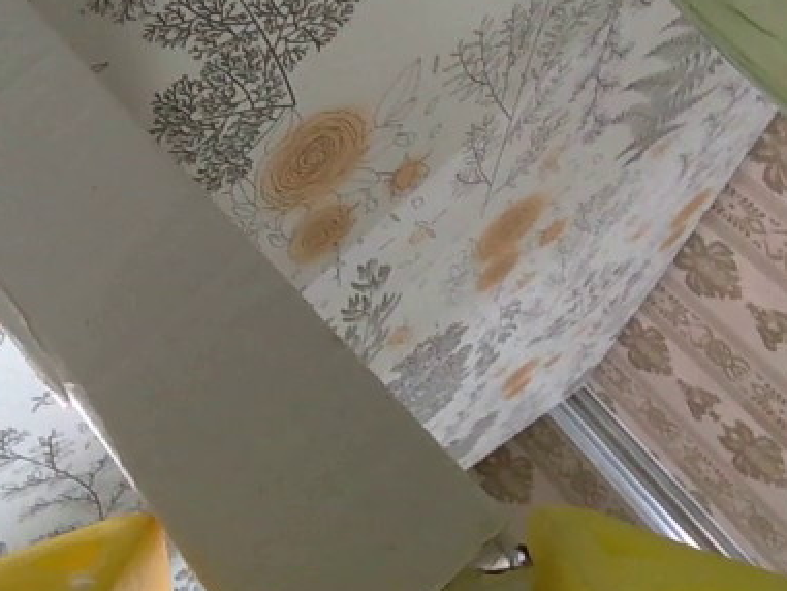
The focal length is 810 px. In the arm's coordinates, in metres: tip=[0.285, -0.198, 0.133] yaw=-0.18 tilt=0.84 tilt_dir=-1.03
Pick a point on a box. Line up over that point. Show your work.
Box: at (176, 356)
Spot straight below the gripper: (342, 547)
Offset right in the image ≈ -0.004 m
Offset up in the image ≈ 0.007 m
Image right, in the arm's axes = (cos(yaw), sin(yaw)) = (cos(-0.18), sin(-0.18)) = (0.984, -0.179)
Image up, in the arm's axes = (-sin(yaw), cos(yaw)) = (0.179, 0.984)
Move = offset right × image right + offset up × image up = -0.004 × (0.984, -0.179) + 0.007 × (0.179, 0.984) = (-0.003, 0.008) m
New position = tip + move = (0.285, -0.198) + (-0.003, 0.008) = (0.282, -0.190) m
Length of the move = √((-0.003)² + 0.008²) = 0.009 m
Lined up to begin with (within 0.02 m)? 0.009 < 0.02, so yes
